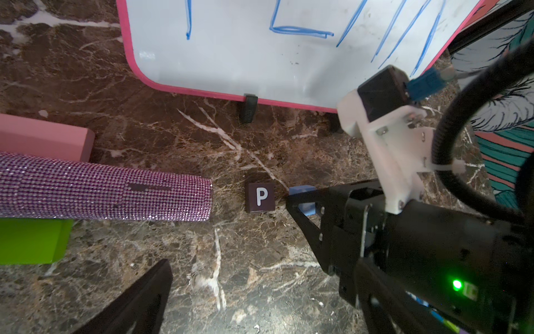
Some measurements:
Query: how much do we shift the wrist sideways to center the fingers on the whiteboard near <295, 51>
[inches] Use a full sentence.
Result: The TCP must translate sideways to align with the whiteboard near <295, 51>, by 1.3 inches right.
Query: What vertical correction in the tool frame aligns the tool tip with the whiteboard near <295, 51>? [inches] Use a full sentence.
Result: The up/down move of the end effector in its own frame that lines it up with the whiteboard near <295, 51> is 3.8 inches up.
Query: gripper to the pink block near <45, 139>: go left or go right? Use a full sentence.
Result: For alignment with the pink block near <45, 139>, the direction of travel is left.
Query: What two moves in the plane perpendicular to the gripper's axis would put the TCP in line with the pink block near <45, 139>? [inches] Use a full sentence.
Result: The sideways and vertical offset from the gripper's axis to the pink block near <45, 139> is 6.5 inches left and 1.5 inches up.
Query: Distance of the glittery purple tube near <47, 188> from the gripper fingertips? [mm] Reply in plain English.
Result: Straight-line range from the fingertips to the glittery purple tube near <47, 188>: 146 millimeters.
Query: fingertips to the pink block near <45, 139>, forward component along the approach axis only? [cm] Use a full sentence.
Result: The forward distance from the fingertips along the gripper's axis to the pink block near <45, 139> is 7.3 centimeters.
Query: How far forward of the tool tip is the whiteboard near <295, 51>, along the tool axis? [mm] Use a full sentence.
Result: The gripper's remaining advance to be level with the whiteboard near <295, 51> is 149 millimeters.
